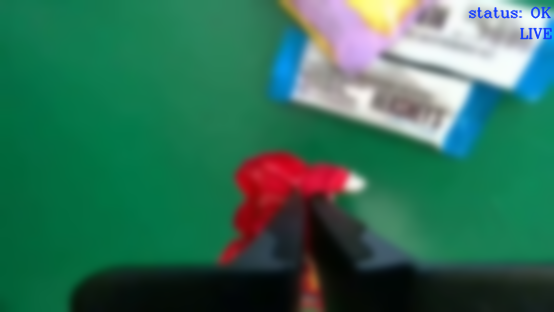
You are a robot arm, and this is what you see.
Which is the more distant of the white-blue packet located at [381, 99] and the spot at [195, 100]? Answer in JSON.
{"value": "spot at [195, 100]"}
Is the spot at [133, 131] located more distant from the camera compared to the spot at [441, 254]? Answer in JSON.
{"value": true}
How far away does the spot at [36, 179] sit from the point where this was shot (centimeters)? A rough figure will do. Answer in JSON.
{"value_cm": 19}
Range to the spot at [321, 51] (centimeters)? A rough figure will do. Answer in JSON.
{"value_cm": 13}
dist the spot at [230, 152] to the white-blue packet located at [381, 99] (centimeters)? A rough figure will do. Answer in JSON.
{"value_cm": 8}
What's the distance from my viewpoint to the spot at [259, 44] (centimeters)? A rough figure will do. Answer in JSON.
{"value_cm": 14}
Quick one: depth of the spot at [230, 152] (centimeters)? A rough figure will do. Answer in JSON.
{"value_cm": 15}
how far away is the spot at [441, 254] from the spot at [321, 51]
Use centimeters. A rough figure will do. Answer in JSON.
{"value_cm": 12}
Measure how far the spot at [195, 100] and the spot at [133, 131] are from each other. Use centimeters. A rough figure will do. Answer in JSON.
{"value_cm": 5}
